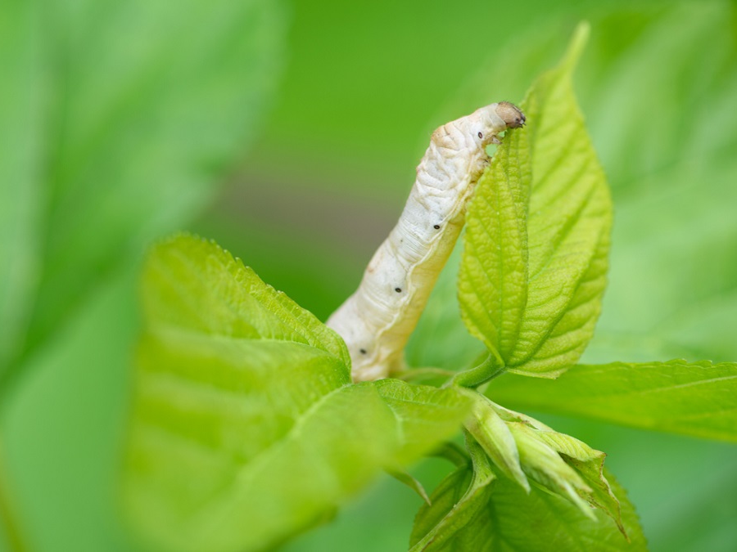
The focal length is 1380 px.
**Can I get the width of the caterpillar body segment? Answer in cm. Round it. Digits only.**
1

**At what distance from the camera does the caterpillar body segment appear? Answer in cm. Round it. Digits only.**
24

